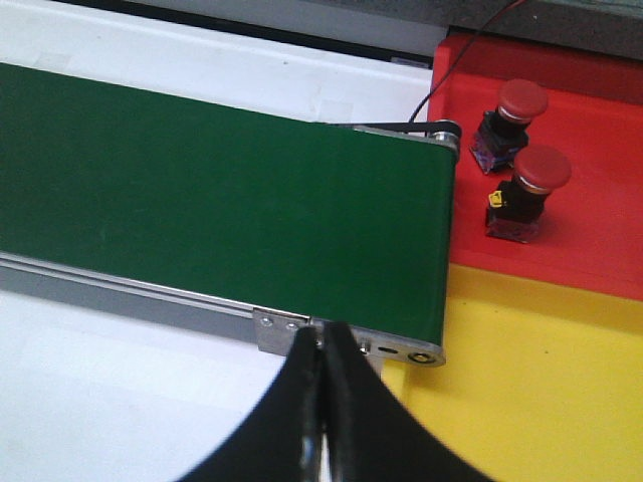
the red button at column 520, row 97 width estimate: 3.6 cm
